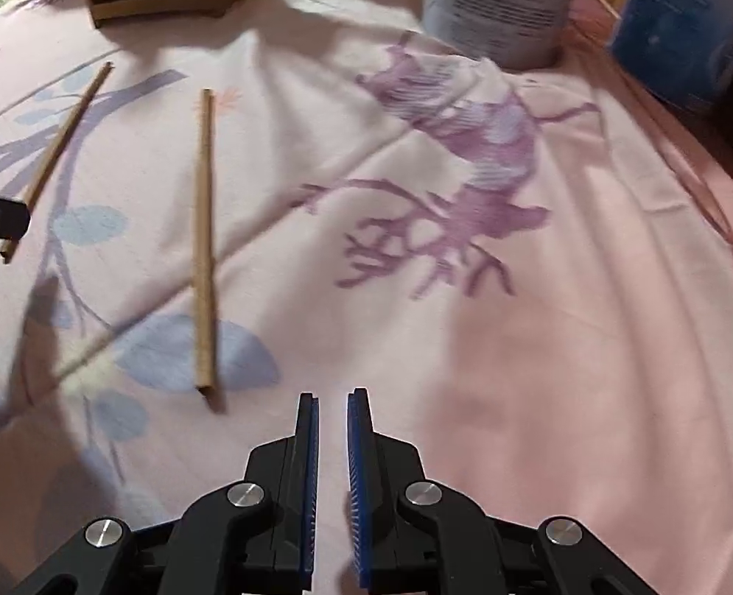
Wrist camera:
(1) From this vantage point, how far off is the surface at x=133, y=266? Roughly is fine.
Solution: 18 cm.
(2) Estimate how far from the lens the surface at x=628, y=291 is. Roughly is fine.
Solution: Depth: 19 cm.
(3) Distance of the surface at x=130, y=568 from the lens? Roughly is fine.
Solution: That's 6 cm.
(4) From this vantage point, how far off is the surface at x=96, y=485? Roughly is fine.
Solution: It's roughly 13 cm from the lens.
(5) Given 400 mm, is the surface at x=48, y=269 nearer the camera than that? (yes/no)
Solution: yes
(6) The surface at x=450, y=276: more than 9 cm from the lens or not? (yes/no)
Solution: yes
